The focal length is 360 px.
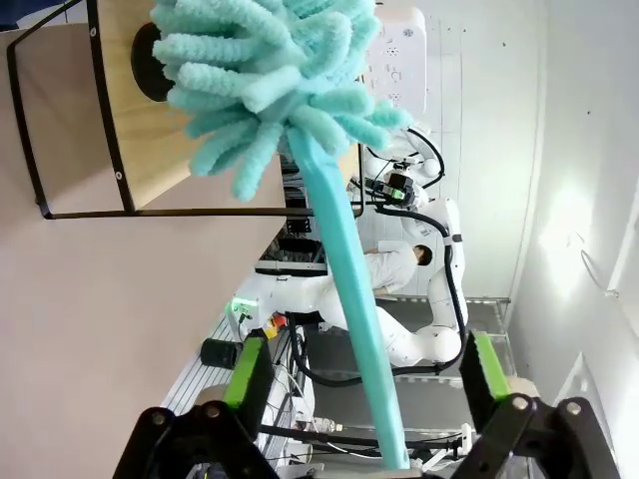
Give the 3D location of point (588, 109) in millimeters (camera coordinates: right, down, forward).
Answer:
(1971, -1003, 2010)

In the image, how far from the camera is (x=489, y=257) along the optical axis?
3.76m

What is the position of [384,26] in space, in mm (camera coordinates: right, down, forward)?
(64, -221, 315)

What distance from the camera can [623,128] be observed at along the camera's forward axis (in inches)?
63.11

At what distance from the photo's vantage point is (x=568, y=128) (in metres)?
2.37

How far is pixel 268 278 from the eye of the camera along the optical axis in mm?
1096

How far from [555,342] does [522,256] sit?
1.23m

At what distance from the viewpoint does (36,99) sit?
0.963 ft

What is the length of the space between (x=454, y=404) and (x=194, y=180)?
3134 millimetres

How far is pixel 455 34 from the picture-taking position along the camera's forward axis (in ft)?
9.04

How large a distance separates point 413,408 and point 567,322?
154.0 cm

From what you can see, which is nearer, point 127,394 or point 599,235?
point 127,394

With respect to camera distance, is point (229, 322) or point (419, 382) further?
point (419, 382)

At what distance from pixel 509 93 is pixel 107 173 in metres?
3.46

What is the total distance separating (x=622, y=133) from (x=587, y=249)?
91.3 centimetres

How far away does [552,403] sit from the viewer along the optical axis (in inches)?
94.48

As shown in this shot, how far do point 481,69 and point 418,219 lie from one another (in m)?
2.63

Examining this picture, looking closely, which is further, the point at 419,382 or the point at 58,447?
the point at 419,382

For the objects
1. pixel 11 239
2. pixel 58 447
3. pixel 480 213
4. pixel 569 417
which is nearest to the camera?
pixel 569 417

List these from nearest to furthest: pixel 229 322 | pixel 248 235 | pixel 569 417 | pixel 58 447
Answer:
1. pixel 569 417
2. pixel 58 447
3. pixel 248 235
4. pixel 229 322

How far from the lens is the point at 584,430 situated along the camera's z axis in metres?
0.07

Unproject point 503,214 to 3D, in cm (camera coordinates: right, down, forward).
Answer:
(191.4, -32.8, 345.8)

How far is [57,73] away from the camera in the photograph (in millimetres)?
315
